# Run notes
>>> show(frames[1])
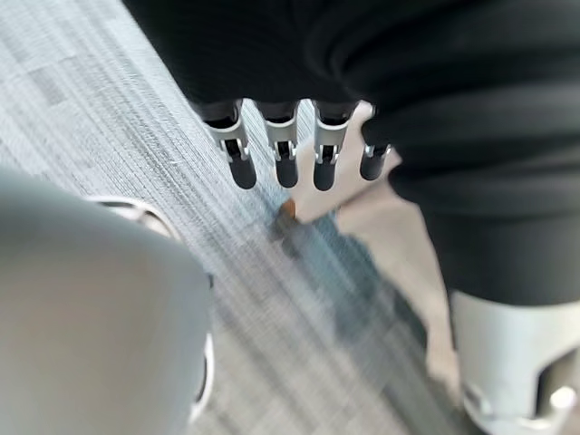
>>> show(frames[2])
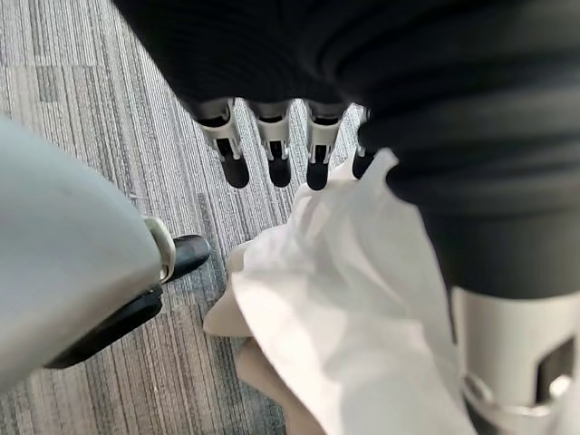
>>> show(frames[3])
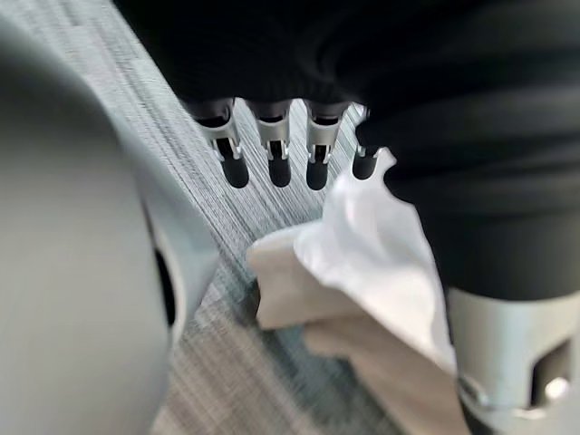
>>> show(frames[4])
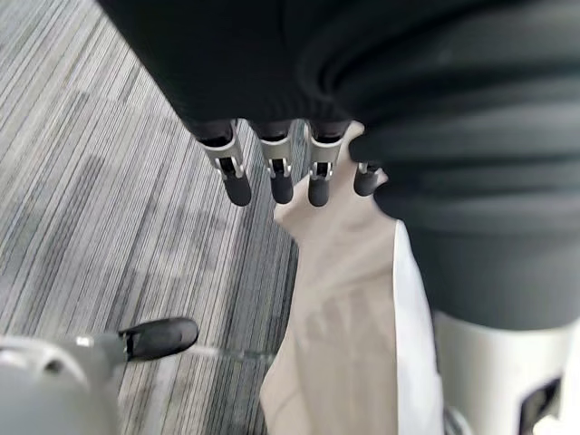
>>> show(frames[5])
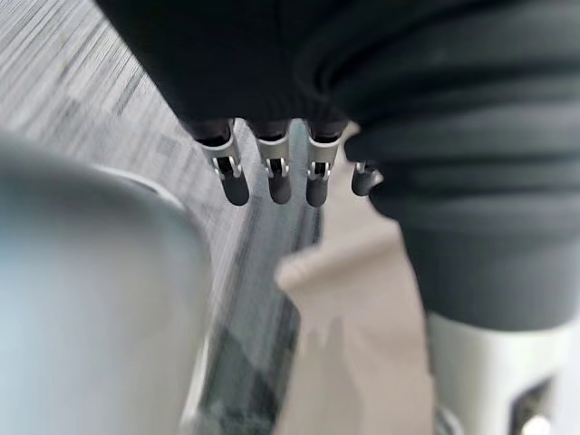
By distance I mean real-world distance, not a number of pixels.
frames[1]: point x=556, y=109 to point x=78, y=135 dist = 23.9 in
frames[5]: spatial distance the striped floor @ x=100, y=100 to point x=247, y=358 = 24.4 in
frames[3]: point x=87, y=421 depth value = 3.8 in
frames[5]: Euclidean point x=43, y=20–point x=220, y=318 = 28.7 in
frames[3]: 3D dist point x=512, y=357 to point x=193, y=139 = 21.4 in
